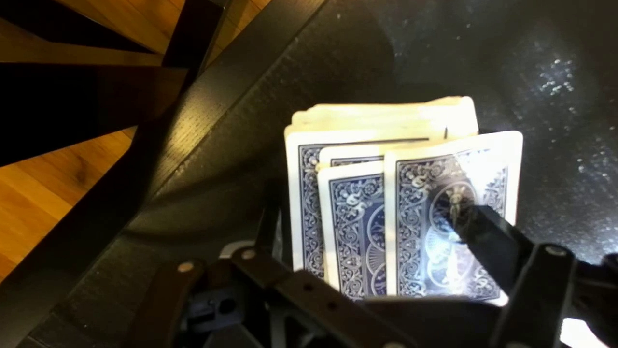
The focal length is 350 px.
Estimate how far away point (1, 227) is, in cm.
99.1
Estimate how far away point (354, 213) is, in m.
0.153
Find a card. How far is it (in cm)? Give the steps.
Location: (350, 184)
Opposite edges: (323, 233), (383, 229)
Span in the image = sqrt((383 - 323)^2 + (233 - 229)^2) = 60 px
Actual span: about 2.7 cm
Depth = focal length * actual span / span in the image = 350 * 2.7 / 60 = 15.8 cm
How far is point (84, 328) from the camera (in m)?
0.178
